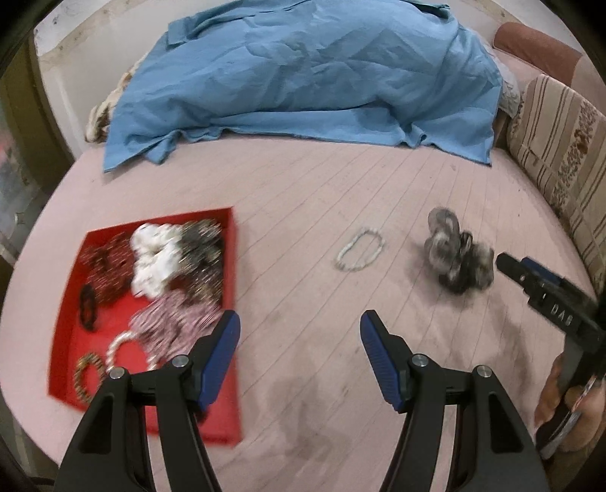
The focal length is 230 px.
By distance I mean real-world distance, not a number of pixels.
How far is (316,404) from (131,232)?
0.29 m

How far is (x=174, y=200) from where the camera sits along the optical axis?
31.0 centimetres

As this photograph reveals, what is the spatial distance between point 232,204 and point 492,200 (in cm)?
45.2

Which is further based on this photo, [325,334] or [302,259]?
[302,259]

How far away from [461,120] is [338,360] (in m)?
0.58

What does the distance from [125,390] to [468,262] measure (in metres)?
0.28

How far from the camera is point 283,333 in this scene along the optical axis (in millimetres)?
204

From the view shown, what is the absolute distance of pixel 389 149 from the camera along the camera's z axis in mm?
392

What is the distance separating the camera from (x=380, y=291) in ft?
0.75

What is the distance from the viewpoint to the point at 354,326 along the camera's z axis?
0.21 meters

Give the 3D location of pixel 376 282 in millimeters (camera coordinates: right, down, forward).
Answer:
(80, 31, 236)

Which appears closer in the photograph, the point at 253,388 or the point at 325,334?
the point at 253,388

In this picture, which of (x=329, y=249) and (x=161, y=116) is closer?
(x=329, y=249)

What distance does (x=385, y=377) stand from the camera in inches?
2.86

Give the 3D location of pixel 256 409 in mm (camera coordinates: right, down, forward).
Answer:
(-38, 131, 161)

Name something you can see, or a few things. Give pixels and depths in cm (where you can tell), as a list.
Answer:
- pink quilted bed cover [322, 189]: 31.9 cm
- red tray [67, 321]
- white scrunchie [155, 257]: 20.4 cm
- small white bead bracelet [360, 250]

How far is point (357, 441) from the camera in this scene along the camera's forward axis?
0.14 metres

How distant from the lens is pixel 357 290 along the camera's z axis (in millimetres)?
231
